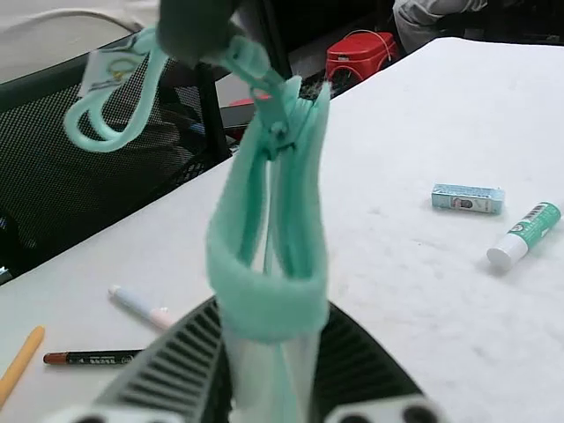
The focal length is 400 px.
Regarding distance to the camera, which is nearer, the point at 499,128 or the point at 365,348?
the point at 365,348

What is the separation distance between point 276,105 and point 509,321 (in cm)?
23.5

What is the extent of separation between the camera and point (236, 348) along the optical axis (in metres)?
0.099

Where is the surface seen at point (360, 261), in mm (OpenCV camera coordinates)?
(66, 40, 335)

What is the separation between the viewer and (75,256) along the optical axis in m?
0.453

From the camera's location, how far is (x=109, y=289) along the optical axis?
1.268 feet

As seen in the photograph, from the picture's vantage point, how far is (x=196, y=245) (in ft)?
1.309

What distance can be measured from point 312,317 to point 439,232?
0.874 feet

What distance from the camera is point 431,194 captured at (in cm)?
37.6

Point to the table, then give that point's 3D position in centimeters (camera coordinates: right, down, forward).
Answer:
(424, 292), at (10.4, 5.7, 29.2)

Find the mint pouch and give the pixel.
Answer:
[268, 221]

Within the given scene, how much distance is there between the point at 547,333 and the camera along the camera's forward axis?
246 millimetres

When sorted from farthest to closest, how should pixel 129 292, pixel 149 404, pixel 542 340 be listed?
pixel 129 292
pixel 542 340
pixel 149 404

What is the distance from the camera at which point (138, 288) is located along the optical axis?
37.8 cm

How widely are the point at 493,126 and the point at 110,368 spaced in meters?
0.444

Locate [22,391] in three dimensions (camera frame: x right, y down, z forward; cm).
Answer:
(-21.6, 14.8, 33.0)

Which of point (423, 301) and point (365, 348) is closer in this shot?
point (365, 348)

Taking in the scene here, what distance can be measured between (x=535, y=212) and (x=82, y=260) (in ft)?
1.452

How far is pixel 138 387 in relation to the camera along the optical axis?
8.6 centimetres
